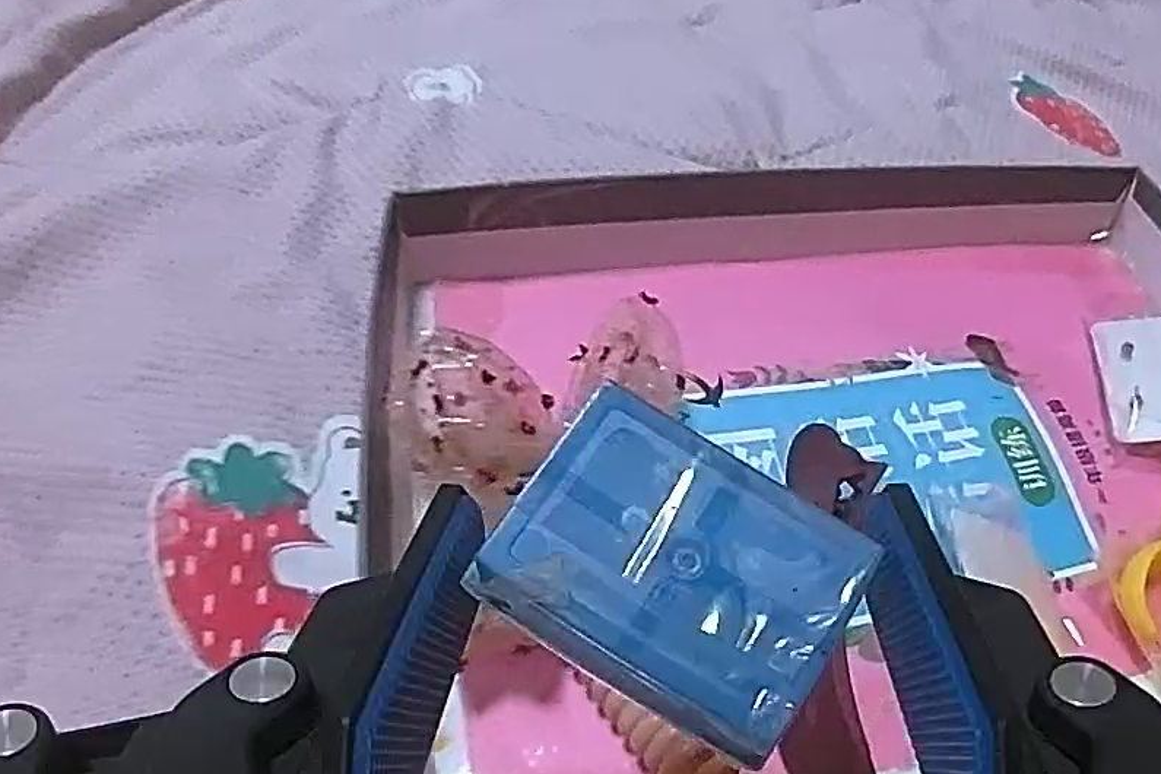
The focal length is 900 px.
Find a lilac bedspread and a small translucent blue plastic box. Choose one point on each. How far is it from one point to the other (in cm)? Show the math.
Lilac bedspread: pixel (88, 254), depth ≈ 27.4 cm
Small translucent blue plastic box: pixel (672, 571), depth ≈ 9.8 cm
Offset across the image ≈ 21.2 cm
Depth offset = 27.4 − 9.8 = 17.6 cm
Distance = √(offset across the image² + depth offset²) = √(21.2² + 17.6²) = 27.6 cm
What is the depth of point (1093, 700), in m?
0.071
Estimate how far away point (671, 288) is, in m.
0.311
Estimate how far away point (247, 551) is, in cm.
21.5
